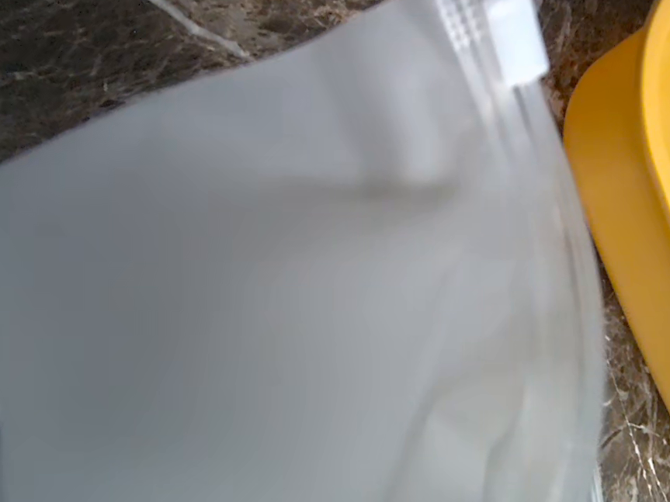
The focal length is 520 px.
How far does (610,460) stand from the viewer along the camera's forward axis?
0.226 metres

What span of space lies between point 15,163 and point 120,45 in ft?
0.153

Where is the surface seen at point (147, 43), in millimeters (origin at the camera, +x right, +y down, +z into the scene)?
(-58, -64, 196)

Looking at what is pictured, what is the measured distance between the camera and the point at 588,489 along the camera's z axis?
0.218 metres

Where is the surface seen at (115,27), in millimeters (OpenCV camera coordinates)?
(-67, -68, 195)

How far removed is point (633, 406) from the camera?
0.231m

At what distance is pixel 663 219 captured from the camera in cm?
16.7

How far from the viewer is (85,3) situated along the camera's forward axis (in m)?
0.193

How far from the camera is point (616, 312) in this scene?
23.1cm

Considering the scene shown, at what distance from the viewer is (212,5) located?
201 millimetres

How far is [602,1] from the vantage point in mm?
239

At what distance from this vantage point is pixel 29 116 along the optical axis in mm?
189

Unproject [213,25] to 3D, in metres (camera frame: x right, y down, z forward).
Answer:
(-0.039, -0.073, 0.201)
